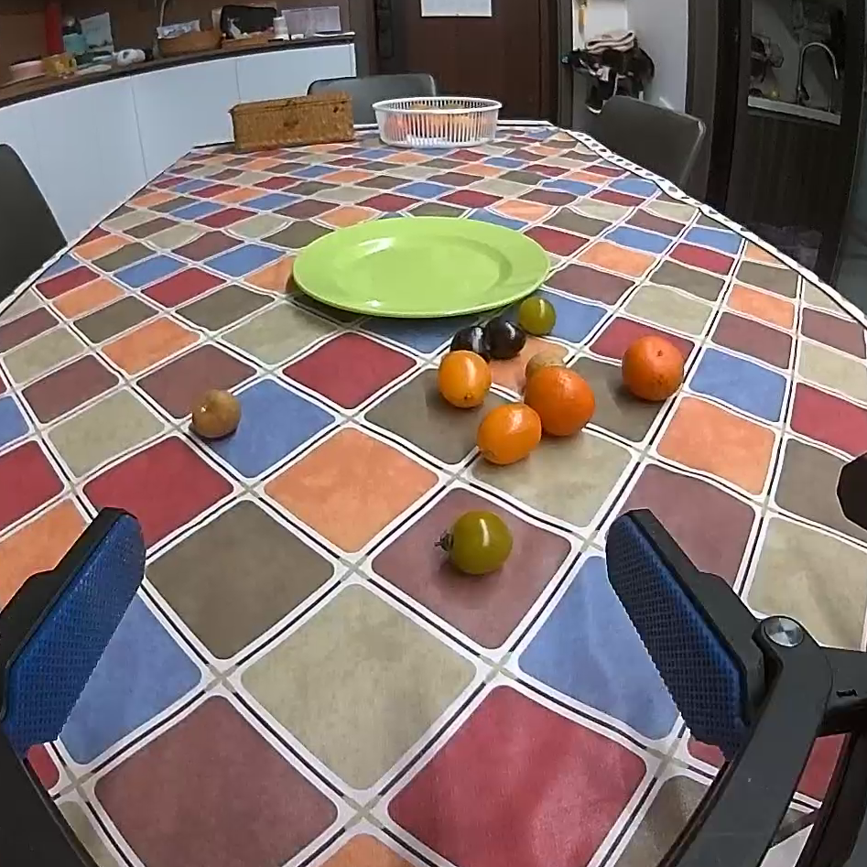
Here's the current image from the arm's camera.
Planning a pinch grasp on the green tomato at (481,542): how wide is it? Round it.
approx. 1 inch
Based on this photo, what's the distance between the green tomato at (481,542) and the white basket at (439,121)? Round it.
approx. 37 inches
